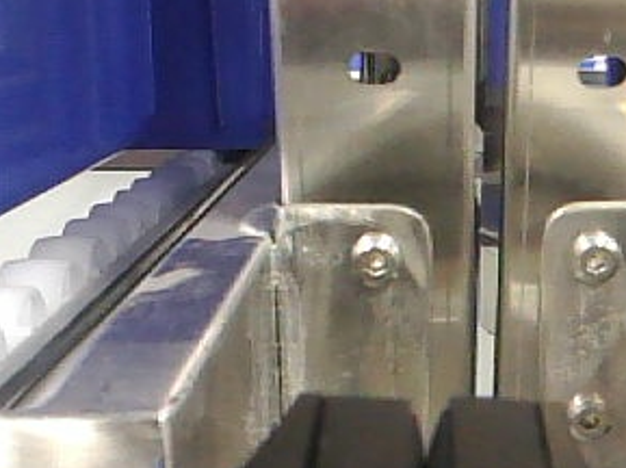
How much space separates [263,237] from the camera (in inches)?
11.07

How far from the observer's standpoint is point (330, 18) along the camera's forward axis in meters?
0.26

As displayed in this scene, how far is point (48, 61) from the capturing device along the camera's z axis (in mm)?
453

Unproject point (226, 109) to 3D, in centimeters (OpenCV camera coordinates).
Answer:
(-5.5, -8.0, 69.6)

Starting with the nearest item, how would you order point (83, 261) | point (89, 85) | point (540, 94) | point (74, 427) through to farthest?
point (74, 427), point (540, 94), point (83, 261), point (89, 85)

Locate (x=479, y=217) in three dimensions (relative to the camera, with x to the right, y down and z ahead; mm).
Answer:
(39, -4, 248)

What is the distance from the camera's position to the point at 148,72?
580 mm

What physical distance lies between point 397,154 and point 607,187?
0.170 ft

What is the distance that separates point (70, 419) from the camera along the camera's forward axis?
16.2 centimetres

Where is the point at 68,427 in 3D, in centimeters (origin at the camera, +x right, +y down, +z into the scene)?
(-3.6, 2.9, 16.2)

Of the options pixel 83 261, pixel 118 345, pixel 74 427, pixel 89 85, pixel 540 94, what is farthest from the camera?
pixel 89 85

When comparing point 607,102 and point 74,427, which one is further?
point 607,102

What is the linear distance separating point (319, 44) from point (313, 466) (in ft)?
0.59

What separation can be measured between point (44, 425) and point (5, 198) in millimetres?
264

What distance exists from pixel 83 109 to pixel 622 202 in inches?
11.88

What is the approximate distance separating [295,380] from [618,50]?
4.93 inches

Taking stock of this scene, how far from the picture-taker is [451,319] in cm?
27.5

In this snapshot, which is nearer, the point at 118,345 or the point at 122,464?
the point at 122,464

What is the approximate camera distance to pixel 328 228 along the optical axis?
0.27 metres

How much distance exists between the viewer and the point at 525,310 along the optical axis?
0.24 metres

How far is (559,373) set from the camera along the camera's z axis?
28.1 centimetres

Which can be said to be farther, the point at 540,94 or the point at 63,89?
the point at 63,89
